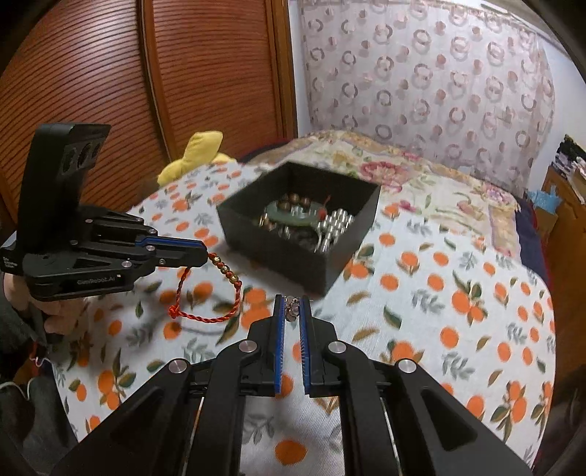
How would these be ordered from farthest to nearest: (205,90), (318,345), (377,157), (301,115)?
(301,115), (377,157), (205,90), (318,345)

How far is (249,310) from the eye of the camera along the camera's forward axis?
195 millimetres

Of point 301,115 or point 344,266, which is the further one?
point 301,115

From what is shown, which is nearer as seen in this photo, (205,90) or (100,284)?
(100,284)

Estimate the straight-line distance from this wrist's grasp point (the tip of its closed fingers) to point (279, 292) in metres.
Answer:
0.078

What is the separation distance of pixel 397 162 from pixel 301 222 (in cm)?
107.3

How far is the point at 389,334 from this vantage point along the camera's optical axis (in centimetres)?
16.6

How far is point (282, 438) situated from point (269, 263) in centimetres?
15.7

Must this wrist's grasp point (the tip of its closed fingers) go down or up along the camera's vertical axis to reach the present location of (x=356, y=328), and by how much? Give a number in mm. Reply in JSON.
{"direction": "down", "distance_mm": 32}

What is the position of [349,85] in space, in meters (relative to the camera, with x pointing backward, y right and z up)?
(-1.584, 0.520, 1.439)

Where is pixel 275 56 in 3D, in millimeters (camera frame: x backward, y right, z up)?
(-911, -88, 1053)

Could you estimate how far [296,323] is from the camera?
18.3cm

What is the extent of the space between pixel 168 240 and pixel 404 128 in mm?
2042

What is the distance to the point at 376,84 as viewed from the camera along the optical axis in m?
1.446

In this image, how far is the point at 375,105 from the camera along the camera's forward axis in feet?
5.218

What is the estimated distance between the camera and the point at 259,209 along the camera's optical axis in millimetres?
272

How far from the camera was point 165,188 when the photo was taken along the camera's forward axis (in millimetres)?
392

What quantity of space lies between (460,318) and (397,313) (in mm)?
69

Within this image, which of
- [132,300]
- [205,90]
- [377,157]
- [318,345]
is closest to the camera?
[318,345]

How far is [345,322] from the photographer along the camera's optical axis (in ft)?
0.589

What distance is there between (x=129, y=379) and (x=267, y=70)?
1349 millimetres

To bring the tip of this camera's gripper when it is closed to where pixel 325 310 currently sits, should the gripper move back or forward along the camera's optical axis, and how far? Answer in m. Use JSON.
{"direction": "forward", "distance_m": 0.060}

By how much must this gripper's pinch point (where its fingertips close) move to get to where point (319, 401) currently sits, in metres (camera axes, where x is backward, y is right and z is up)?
(-0.005, 0.019, -0.074)

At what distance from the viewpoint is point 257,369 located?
7.1cm

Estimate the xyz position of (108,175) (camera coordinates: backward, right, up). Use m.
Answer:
(-0.596, -0.671, 0.262)

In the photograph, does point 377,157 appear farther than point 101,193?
Yes

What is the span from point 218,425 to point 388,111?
211.9 cm
